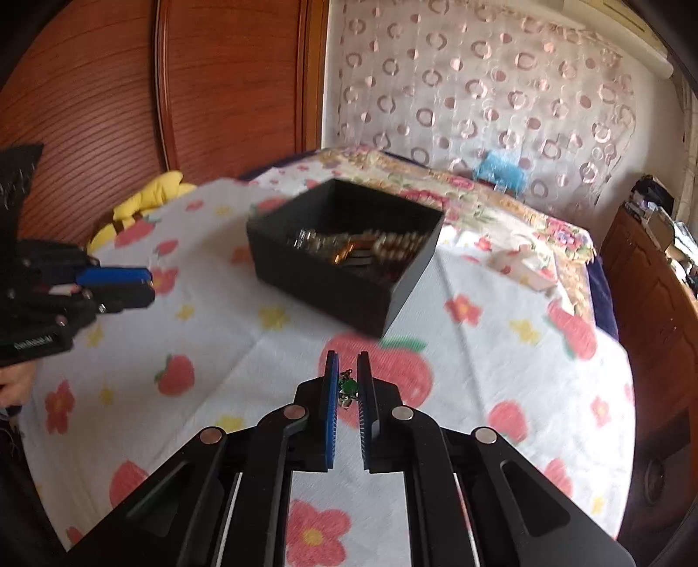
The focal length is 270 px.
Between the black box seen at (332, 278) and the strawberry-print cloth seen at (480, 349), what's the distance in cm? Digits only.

13.1

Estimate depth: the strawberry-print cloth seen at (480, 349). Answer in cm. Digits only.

19.5

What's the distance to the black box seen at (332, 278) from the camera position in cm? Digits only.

18.0

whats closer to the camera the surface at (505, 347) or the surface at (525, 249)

surface at (505, 347)

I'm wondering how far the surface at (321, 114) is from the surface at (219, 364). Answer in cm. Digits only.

239.9

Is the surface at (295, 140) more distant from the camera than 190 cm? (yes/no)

No

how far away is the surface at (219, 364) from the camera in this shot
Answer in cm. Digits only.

17.6

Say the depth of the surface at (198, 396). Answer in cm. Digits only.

15.6

